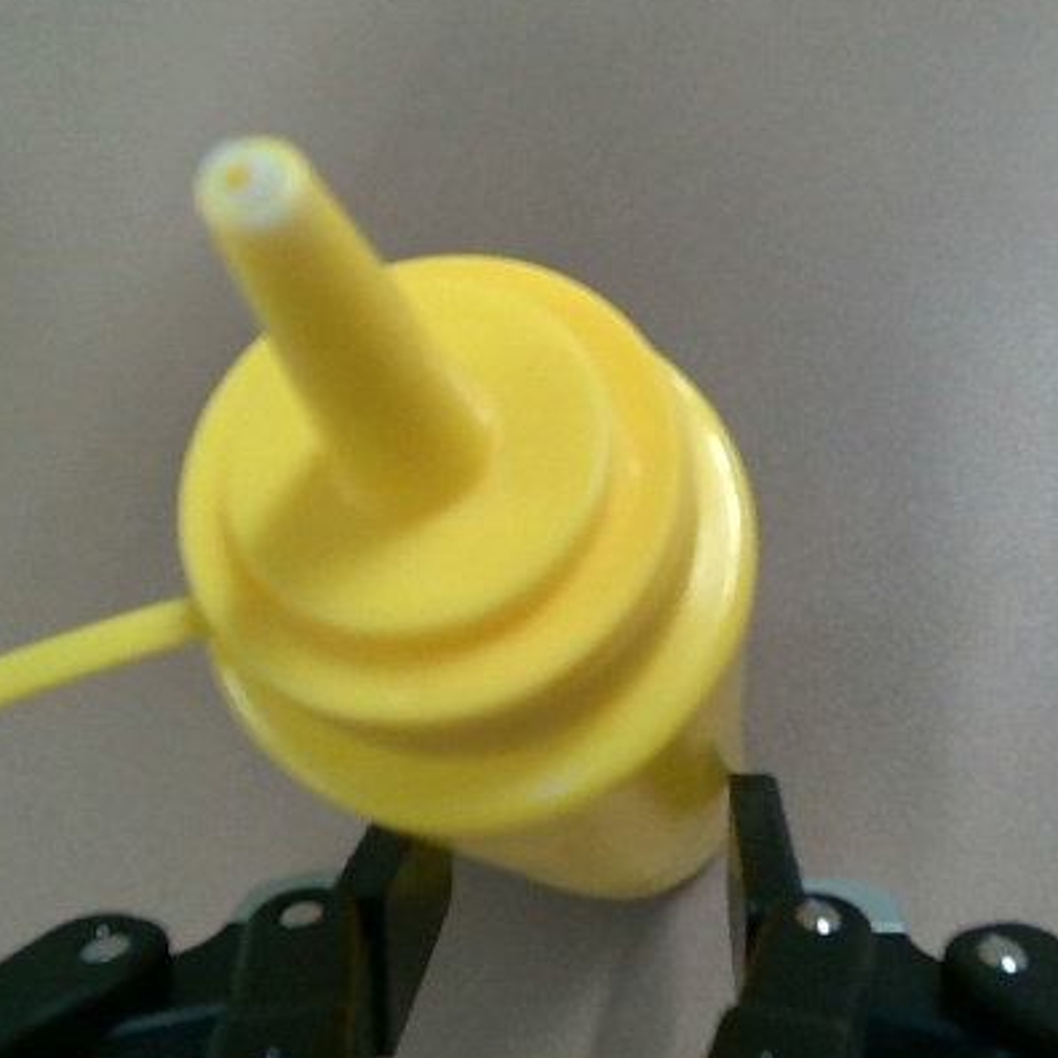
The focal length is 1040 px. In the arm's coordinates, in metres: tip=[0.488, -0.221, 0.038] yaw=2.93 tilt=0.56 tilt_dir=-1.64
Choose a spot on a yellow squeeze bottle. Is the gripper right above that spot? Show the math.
Yellow squeeze bottle: pixel (468, 519)
Spot straight below the gripper: (592, 831)
Offset right in the image ≈ 0.003 m
Offset up in the image ≈ 0.017 m
Image right, in the arm's axes = (cos(yaw), sin(yaw)) = (cos(2.93), sin(2.93)) = (-0.978, 0.210)
Image up, in the arm's axes = (-sin(yaw), cos(yaw)) = (-0.210, -0.978)
Move = offset right × image right + offset up × image up = 0.003 × (-0.978, 0.210) + 0.017 × (-0.210, -0.978) = (-0.007, -0.016) m
Target = tip + move = (0.488, -0.221) + (-0.007, -0.016) = (0.481, -0.237) m
Length of the move = √((-0.007)² + (-0.016)²) = 0.017 m
Lined up (within 0.02 m)? 0.017 < 0.02, so yes
